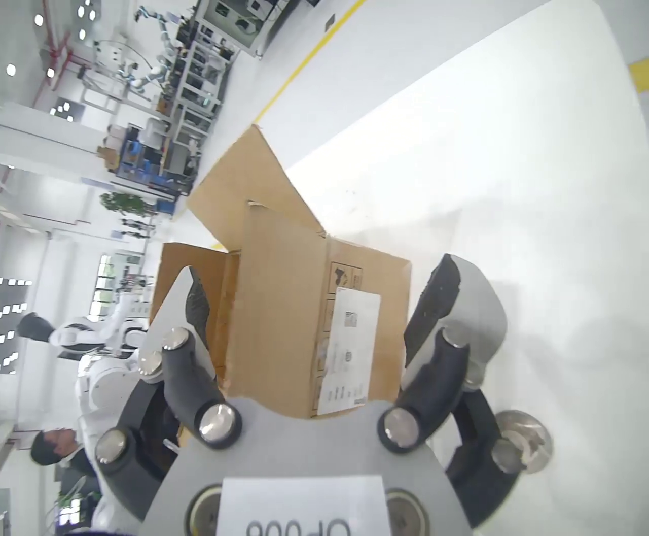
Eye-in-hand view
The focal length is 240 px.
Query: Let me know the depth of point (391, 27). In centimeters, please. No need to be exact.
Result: It's 135 centimeters away.
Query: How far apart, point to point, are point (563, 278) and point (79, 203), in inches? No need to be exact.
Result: That's roughly 305 inches.
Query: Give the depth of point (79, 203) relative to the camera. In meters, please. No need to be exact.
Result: It's about 5.34 meters away.
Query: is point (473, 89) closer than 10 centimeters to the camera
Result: No
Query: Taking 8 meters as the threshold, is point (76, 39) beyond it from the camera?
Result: No
